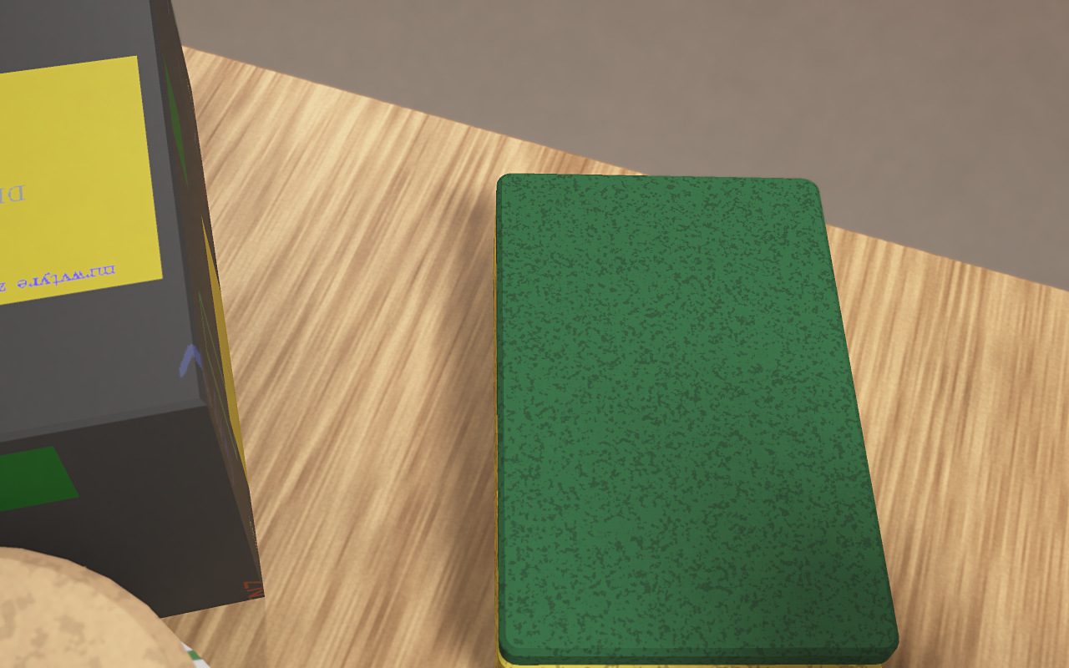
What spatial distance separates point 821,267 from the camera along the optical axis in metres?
0.251

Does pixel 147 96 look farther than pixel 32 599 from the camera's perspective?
Yes

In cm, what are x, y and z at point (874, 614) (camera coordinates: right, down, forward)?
(5.5, 4.5, 21.3)

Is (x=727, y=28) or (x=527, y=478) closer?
(x=527, y=478)

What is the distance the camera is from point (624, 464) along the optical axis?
0.226m

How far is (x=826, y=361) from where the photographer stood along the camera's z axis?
24.0 cm

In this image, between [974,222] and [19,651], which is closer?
[19,651]

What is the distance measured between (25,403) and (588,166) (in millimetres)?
151

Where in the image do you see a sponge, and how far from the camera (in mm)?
(677, 431), 230 mm

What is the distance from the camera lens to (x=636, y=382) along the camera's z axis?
0.771 feet

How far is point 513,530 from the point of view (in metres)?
0.218

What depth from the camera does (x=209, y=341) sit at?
0.209m

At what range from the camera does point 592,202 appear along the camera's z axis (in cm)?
25.7

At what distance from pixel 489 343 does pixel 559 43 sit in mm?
995

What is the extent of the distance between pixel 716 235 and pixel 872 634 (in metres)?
0.082

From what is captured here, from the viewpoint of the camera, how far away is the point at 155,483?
0.641 ft

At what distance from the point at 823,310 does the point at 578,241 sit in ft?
0.155

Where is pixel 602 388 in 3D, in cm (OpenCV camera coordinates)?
(1.2, 1.0, 23.4)
